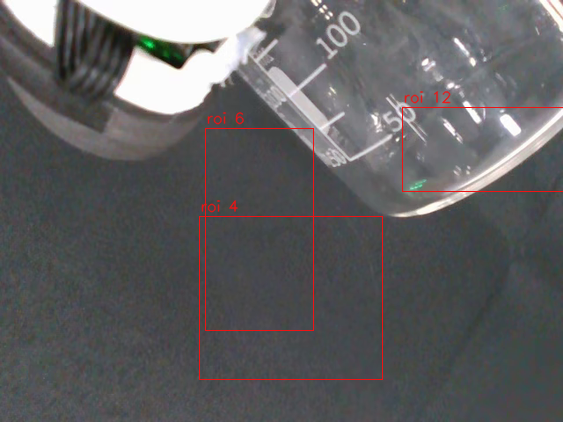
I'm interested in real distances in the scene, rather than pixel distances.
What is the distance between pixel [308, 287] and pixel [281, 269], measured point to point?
1.8 centimeters
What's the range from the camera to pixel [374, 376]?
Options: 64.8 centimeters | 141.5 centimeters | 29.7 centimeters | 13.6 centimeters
29.7 centimeters
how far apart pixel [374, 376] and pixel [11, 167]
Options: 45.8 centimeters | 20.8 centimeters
20.8 centimeters
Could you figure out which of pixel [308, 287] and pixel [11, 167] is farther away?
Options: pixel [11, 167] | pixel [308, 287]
pixel [308, 287]
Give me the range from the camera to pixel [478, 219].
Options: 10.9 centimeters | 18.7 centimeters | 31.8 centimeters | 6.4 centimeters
31.8 centimeters
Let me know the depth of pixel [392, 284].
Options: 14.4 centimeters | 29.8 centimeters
29.8 centimeters
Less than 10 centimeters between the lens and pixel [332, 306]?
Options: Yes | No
No
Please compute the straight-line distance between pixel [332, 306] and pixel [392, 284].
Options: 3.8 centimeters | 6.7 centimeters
3.8 centimeters
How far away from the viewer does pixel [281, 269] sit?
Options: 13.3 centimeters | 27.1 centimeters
27.1 centimeters
